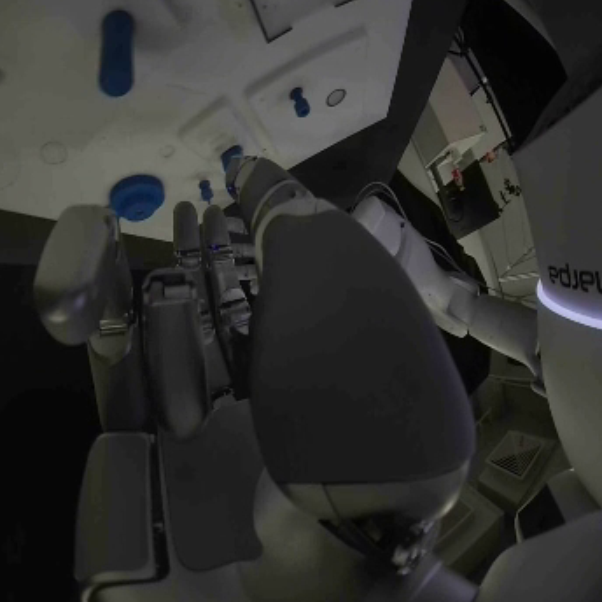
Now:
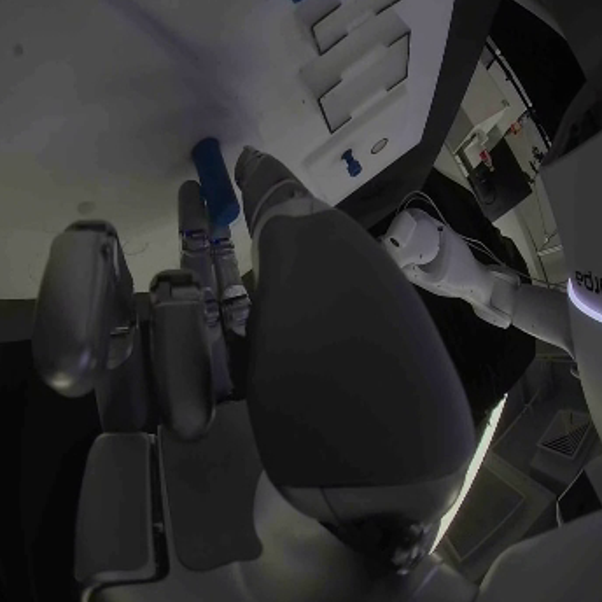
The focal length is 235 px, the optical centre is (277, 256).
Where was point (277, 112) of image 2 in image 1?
[208, 10]
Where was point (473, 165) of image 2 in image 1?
[444, 182]
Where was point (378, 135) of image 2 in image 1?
[334, 82]
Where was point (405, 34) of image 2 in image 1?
out of view
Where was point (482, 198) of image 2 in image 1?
[449, 215]
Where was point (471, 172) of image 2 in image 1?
[441, 188]
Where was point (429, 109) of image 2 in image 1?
[396, 75]
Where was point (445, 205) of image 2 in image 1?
[412, 214]
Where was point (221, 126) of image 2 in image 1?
[137, 1]
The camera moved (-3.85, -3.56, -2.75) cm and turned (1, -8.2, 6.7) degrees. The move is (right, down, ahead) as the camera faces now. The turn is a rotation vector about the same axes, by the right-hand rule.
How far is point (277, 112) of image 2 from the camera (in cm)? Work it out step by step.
Match in image 1: (208, 10)
Lens distortion: too large to triangulate
Depth ≈ 14.2 cm
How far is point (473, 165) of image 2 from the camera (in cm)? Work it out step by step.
Match in image 1: (444, 182)
Lens distortion: too large to triangulate
Depth ≈ 110.7 cm
